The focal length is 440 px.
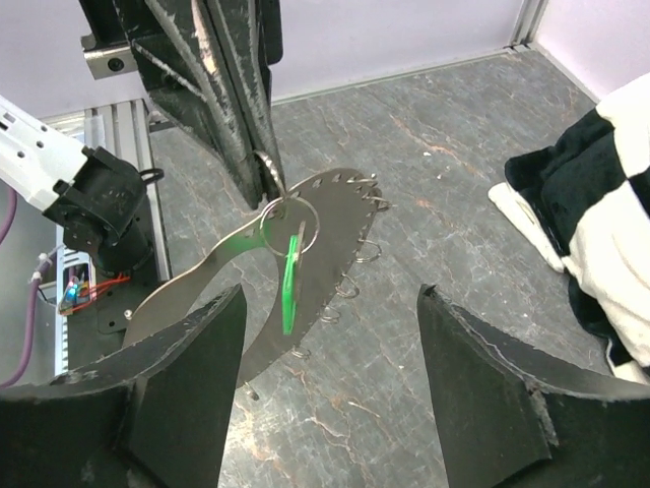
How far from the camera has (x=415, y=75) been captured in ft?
2.462

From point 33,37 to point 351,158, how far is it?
46.6cm

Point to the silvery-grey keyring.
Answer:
(339, 208)

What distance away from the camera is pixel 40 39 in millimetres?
611

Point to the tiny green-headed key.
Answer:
(290, 280)

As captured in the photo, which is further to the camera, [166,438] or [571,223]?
[571,223]

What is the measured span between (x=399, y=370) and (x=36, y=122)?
0.420 metres

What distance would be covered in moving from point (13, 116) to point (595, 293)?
57.6 centimetres

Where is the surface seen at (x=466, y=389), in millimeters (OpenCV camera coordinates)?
(31, 32, 94)

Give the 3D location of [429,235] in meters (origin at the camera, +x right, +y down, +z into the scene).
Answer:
(0.133, -0.011, 0.556)

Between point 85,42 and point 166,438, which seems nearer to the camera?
point 166,438

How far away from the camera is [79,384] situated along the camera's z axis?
0.069 meters

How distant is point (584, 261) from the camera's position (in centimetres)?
45.8

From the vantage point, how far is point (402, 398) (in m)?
0.441

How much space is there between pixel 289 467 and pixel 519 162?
454mm

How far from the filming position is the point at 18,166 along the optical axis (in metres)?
0.386

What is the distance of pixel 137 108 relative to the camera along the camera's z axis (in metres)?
0.707

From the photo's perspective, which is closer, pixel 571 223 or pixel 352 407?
pixel 352 407

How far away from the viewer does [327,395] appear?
44.4 cm
